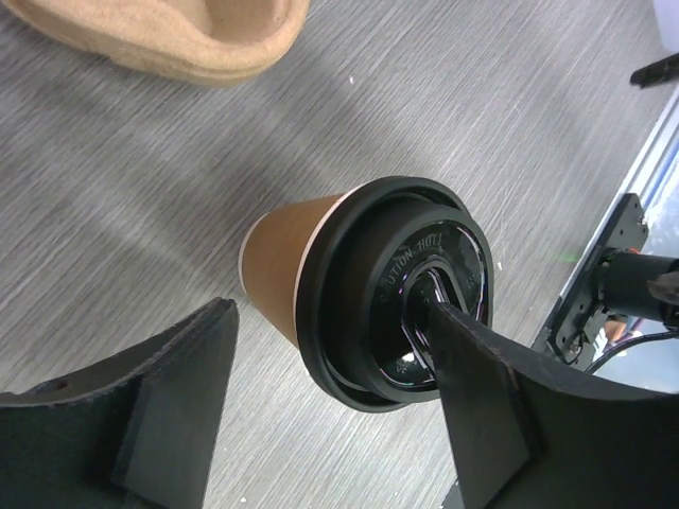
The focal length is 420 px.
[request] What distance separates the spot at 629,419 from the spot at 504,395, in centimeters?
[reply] 3.6 cm
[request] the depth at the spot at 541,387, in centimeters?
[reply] 7.1 cm
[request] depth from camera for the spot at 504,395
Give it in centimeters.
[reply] 8.3 cm
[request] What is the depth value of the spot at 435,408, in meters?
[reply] 0.320 m
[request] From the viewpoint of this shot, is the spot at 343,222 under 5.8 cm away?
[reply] no
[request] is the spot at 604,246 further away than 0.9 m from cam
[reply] no
